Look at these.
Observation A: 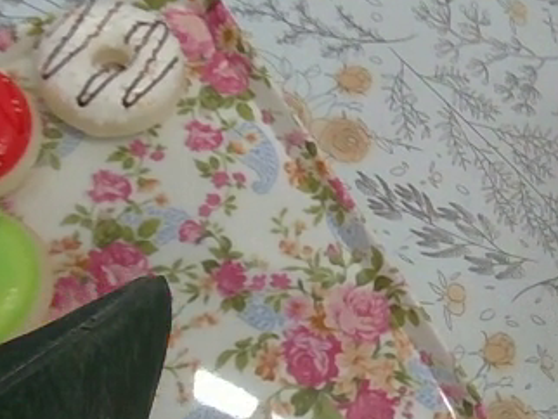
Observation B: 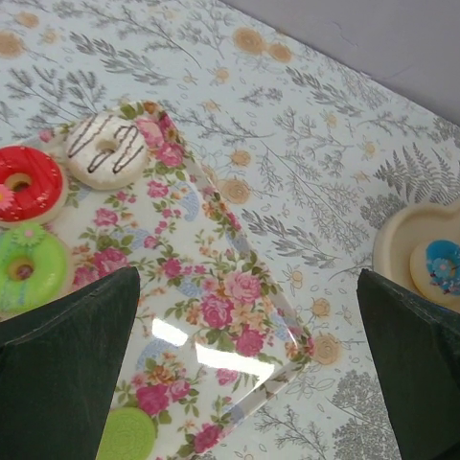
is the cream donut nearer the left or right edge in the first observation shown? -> Left
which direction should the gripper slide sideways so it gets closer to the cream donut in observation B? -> Left
